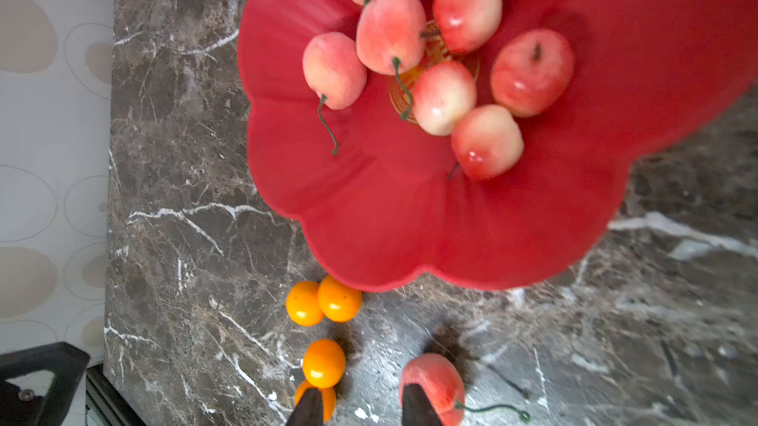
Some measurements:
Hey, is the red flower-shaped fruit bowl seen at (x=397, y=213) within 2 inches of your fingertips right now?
No
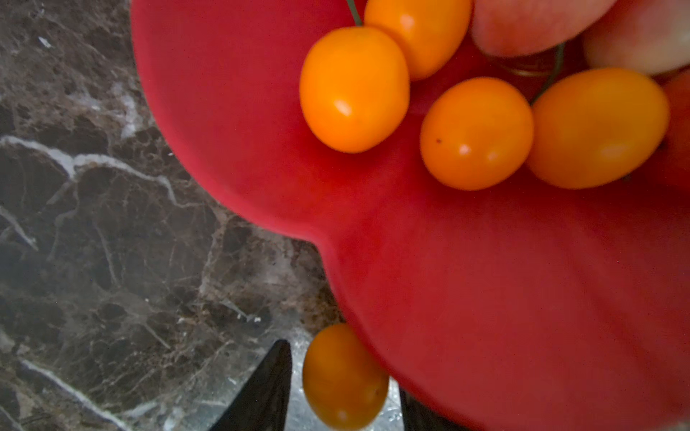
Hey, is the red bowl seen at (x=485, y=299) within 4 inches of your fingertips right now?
Yes
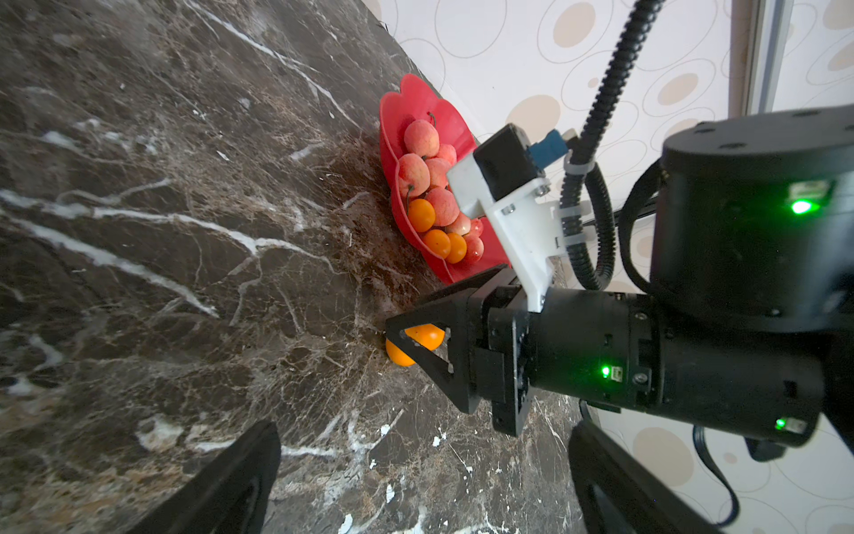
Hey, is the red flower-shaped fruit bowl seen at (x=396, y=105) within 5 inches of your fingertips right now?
No
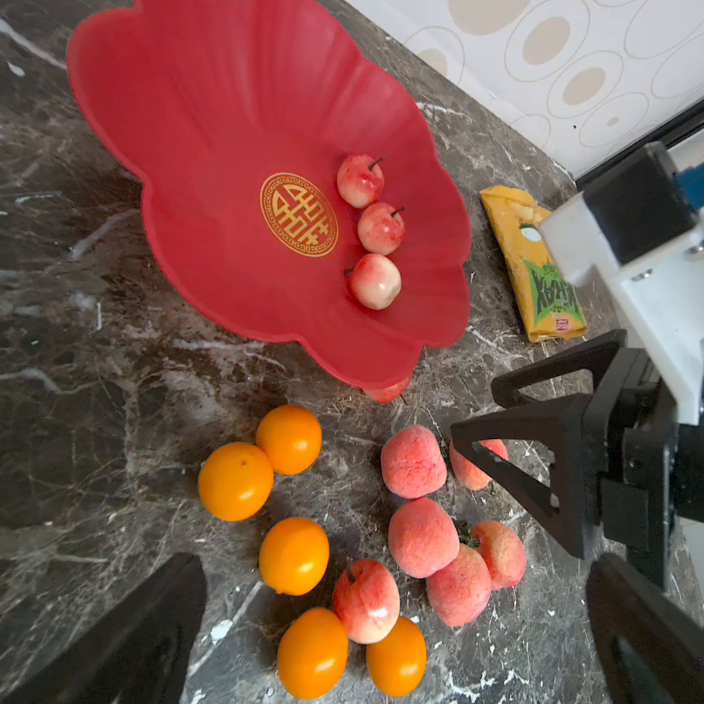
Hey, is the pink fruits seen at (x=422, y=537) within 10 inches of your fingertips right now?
Yes
